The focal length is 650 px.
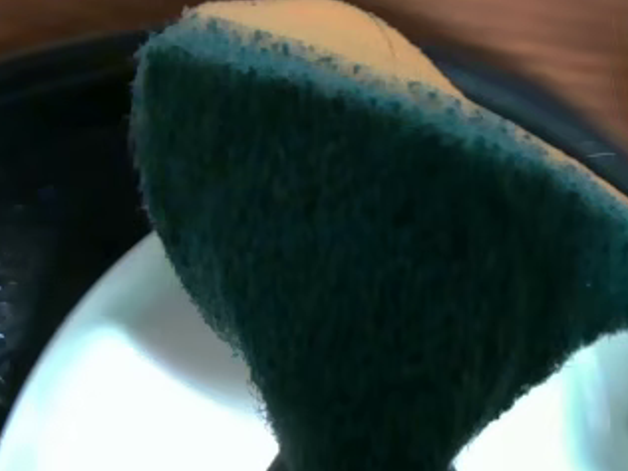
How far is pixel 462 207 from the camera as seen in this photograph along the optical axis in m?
0.065

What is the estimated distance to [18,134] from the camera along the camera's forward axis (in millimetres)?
147

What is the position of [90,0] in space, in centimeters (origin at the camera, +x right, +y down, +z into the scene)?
(-5.4, -5.7, 16.0)

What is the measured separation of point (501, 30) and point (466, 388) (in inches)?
6.22

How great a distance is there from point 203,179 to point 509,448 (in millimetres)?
159

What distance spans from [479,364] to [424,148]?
23mm

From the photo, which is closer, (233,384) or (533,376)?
(533,376)

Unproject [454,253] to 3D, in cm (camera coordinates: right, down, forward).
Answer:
(1.4, 0.2, 6.5)

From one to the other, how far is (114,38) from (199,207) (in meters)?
0.091

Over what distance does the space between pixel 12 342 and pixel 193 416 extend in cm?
4.5

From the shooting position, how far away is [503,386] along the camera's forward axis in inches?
2.62

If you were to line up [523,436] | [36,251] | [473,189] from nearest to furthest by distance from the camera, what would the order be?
[473,189] < [36,251] < [523,436]

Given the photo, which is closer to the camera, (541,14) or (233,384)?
(233,384)

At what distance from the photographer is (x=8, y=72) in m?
0.138

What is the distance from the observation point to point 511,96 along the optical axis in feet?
0.577

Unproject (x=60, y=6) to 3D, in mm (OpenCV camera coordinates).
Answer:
(-60, -55, 158)

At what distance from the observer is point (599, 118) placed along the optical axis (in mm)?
208

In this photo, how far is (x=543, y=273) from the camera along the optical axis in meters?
0.065

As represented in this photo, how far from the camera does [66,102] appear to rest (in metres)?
0.147

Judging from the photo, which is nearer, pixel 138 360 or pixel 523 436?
pixel 138 360

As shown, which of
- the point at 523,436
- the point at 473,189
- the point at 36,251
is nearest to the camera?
the point at 473,189

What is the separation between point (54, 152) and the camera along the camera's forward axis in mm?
153

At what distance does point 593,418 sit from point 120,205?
0.155 m
